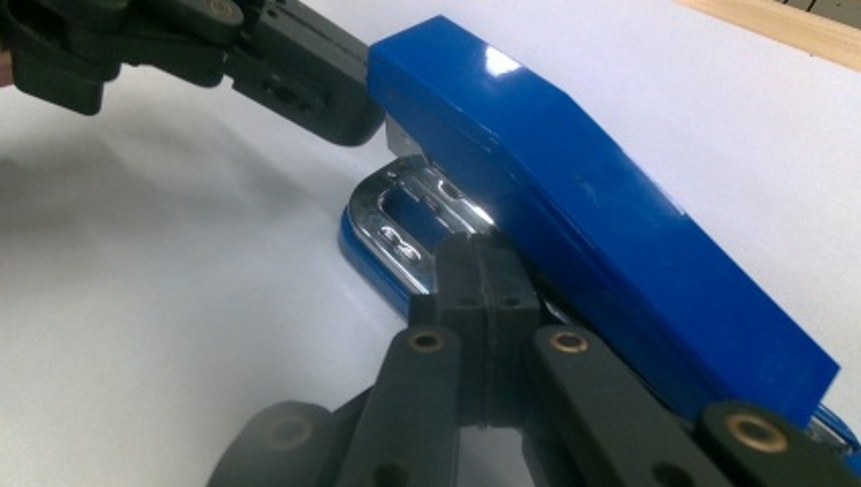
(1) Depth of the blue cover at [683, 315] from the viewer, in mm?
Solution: 76mm from the camera.
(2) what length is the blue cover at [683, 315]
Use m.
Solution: Roughly 0.099m at its longest.
